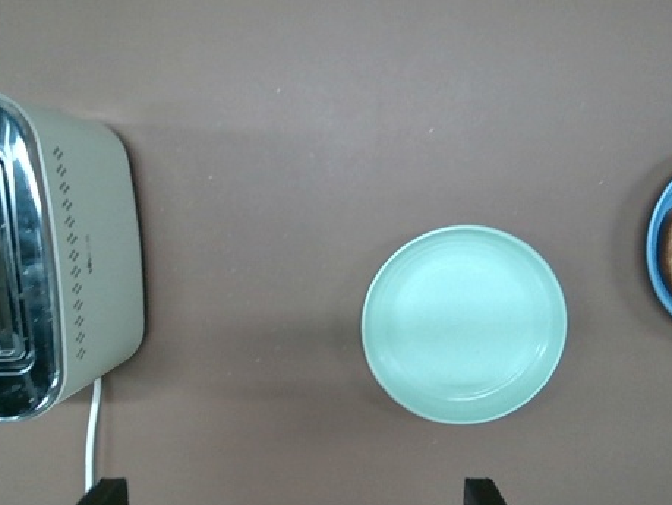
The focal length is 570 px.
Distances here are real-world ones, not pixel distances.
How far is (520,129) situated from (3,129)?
1.456ft

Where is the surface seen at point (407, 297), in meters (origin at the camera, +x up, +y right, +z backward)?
(-0.046, 0.072, -0.572)

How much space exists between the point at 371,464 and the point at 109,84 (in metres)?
0.478

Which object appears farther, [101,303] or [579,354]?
[579,354]

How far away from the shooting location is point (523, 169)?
560 millimetres

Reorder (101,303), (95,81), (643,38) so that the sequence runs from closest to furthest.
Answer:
(101,303), (643,38), (95,81)

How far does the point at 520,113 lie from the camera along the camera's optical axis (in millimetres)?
555

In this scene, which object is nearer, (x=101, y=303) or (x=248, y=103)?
(x=101, y=303)

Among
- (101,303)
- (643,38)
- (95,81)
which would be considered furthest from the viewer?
(95,81)

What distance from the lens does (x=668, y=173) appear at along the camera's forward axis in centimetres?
55.3

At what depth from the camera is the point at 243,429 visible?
0.601m

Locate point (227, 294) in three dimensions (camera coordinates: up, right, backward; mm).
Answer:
(-45, -113, -589)

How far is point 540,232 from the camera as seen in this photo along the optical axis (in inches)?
22.21

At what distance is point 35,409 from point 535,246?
0.467 metres

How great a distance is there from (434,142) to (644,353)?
302 mm

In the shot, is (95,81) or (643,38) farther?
(95,81)

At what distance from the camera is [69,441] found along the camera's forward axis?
611mm

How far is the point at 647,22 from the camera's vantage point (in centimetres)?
54.1

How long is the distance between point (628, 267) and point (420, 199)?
21.8cm

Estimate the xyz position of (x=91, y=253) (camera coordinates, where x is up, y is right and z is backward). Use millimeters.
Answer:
(-1, -204, -472)

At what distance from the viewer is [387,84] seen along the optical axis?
0.560 m

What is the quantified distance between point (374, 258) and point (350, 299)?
0.048 m

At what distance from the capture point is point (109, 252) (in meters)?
0.506
